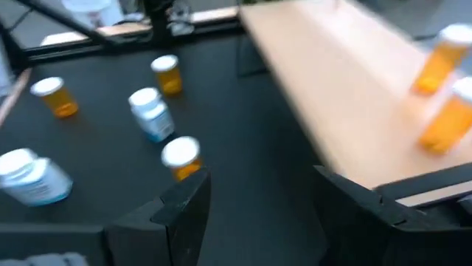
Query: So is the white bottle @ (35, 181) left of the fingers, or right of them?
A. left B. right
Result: A.
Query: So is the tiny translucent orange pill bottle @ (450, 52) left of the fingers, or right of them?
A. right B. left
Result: A.
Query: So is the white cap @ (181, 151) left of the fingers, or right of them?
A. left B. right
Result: A.
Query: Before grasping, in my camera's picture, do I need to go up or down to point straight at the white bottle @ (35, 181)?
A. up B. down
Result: B.
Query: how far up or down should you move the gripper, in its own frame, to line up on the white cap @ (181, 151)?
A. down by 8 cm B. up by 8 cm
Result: A.
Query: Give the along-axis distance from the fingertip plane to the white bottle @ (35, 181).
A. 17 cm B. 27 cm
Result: A.
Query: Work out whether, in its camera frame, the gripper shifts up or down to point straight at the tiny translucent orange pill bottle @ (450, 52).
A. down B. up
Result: B.
